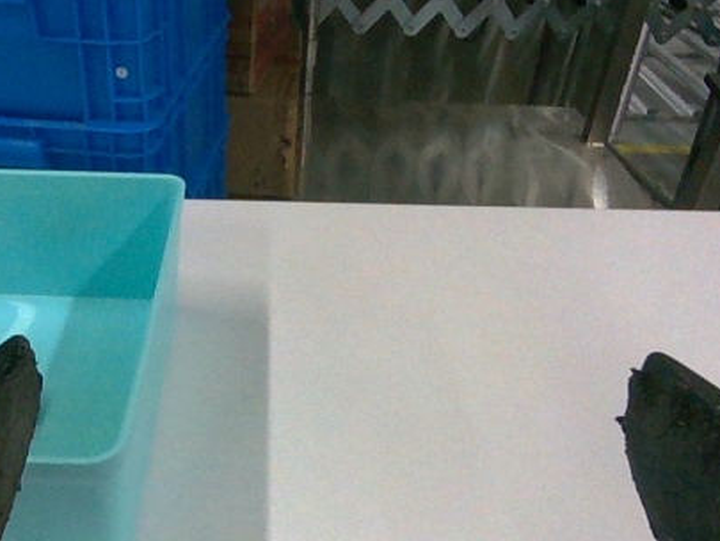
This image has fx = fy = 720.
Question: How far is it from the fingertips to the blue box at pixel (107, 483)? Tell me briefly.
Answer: My estimate: 0.220 metres.

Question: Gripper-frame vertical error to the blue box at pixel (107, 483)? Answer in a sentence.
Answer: Shift 0.169 metres down.

